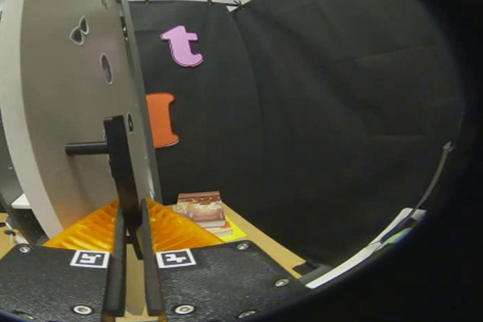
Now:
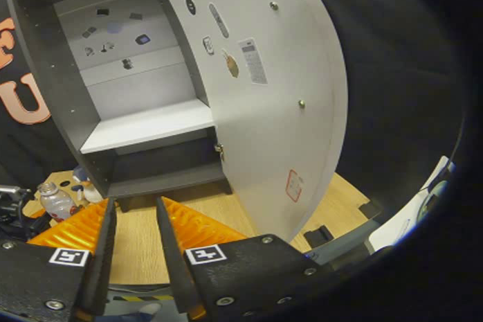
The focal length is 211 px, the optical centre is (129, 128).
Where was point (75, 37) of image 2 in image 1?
hidden
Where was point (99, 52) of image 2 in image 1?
hidden
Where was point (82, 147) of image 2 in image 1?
[13, 202]
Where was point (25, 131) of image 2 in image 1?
out of view
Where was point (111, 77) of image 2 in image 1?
hidden
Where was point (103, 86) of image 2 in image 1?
hidden
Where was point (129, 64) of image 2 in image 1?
hidden
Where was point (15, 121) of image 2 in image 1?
out of view
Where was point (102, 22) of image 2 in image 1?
hidden
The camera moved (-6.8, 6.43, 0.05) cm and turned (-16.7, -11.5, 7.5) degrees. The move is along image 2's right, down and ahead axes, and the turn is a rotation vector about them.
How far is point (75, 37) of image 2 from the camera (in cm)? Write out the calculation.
Match in image 1: hidden, so can't triangulate
Depth ≈ 72.8 cm
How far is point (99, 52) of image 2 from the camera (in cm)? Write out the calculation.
Match in image 1: hidden, so can't triangulate
Depth ≈ 76.1 cm
